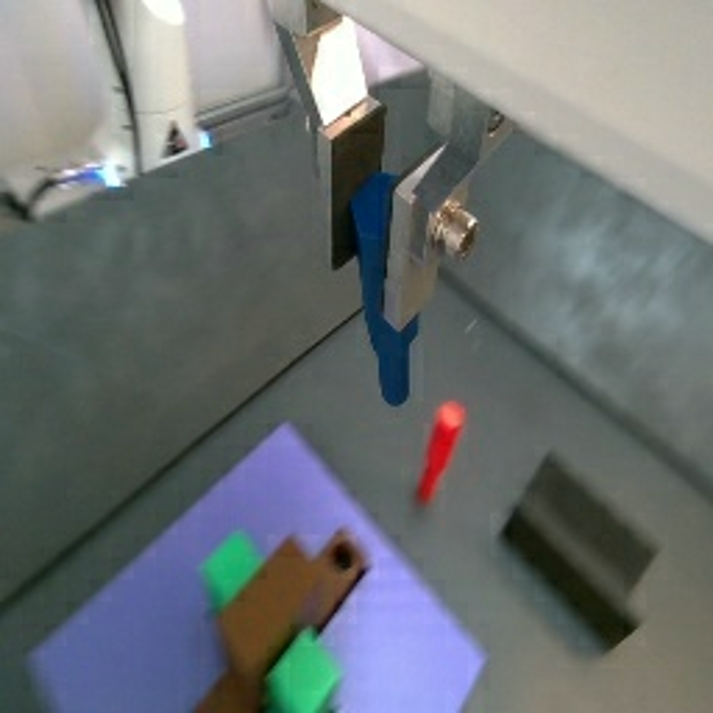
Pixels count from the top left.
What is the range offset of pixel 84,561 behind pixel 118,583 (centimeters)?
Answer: 5.8
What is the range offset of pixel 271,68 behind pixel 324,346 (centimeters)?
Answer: 44.4
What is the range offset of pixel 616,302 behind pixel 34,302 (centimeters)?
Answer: 20.2
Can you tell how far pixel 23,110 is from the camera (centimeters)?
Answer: 74.2
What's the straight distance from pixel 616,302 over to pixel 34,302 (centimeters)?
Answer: 65.6
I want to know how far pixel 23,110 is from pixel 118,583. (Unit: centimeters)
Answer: 72.3
